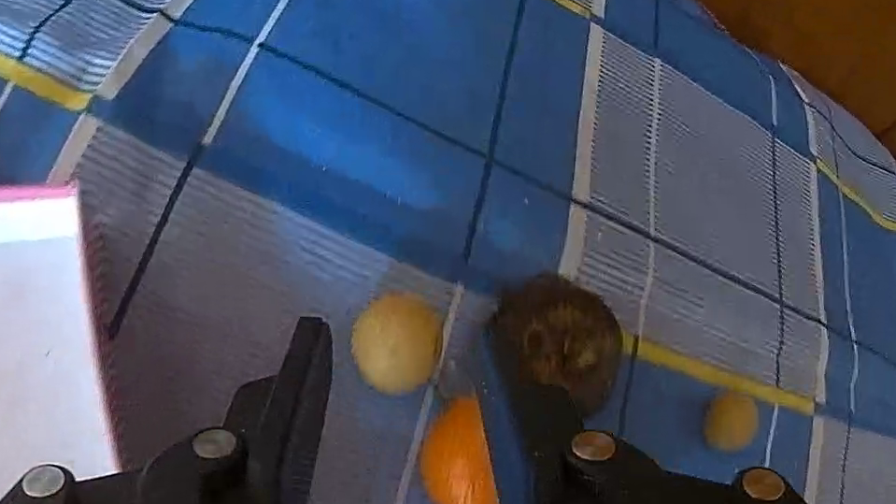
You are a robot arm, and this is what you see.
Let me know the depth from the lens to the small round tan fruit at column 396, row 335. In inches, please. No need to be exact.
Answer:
6
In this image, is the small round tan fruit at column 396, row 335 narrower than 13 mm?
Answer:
No.
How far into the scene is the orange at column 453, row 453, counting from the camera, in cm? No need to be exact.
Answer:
14
